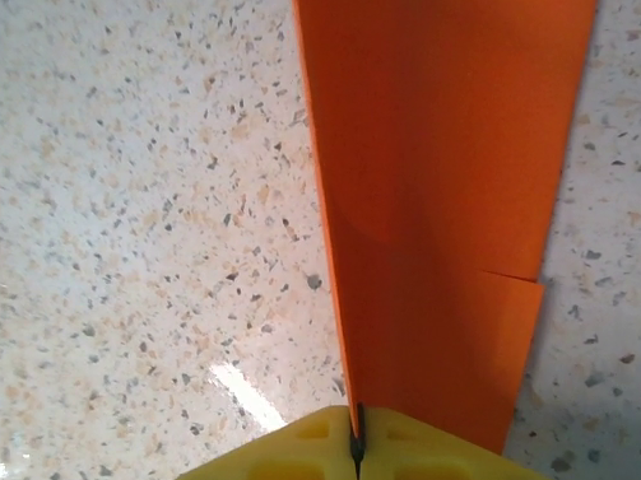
Comparing how far pixel <175, 224> and pixel <424, 19> are from the camera, the nearer is pixel <424, 19>.
Of pixel <472, 345> and pixel <305, 201>, the camera is farther from pixel <305, 201>.
Pixel <8, 392> is at a depth of 15.2 cm.
Comparing pixel <182, 241> with pixel <26, 15>, the object at greater depth is pixel <26, 15>.
Taking depth into account, pixel <175, 224> and pixel <305, 201> are 4.0 cm apart.
